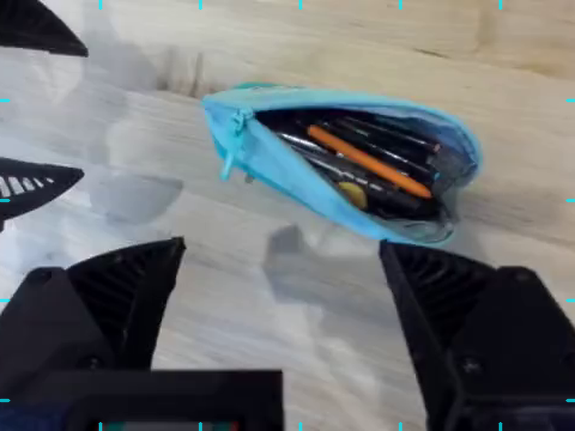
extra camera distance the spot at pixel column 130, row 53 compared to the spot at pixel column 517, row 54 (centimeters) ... 7
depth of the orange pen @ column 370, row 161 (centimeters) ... 36
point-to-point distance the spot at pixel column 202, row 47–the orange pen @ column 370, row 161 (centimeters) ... 21
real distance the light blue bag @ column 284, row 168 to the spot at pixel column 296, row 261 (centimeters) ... 11
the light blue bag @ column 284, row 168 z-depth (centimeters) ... 34
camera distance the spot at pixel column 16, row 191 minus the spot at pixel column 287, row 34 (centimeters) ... -15
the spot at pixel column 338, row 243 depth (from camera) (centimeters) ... 41
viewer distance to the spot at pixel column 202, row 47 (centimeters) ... 43
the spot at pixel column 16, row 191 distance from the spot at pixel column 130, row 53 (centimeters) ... 24
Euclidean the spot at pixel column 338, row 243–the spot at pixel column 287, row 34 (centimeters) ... 20
